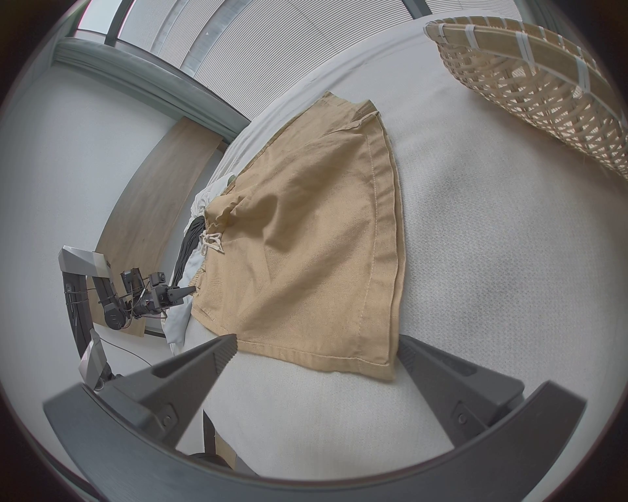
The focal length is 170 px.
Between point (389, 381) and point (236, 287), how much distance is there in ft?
0.77

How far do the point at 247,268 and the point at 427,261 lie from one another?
0.22 meters

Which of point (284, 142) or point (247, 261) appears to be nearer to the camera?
point (247, 261)

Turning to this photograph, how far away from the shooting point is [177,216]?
849mm

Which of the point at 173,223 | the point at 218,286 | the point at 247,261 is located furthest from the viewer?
the point at 173,223

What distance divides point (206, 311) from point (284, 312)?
0.23 metres

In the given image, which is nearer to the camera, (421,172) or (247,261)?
(421,172)

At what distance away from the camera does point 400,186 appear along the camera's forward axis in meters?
0.12

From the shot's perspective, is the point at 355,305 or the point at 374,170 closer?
the point at 355,305

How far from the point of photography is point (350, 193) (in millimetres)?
153

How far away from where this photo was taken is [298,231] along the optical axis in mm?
183

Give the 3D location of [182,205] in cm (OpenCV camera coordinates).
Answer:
(-82.3, -29.2, 87.7)

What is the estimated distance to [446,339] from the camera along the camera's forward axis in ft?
0.23

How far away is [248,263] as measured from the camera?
236mm

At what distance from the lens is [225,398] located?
0.18 m

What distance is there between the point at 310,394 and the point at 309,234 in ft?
0.48

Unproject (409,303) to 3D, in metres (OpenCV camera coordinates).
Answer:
(0.058, 0.031, 0.091)

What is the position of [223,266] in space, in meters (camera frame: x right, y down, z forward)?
(-0.174, 0.029, 0.304)

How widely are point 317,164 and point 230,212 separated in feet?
0.60

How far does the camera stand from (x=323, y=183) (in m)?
0.17

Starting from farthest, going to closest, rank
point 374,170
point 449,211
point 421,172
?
1. point 374,170
2. point 421,172
3. point 449,211

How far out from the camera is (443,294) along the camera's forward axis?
0.261ft
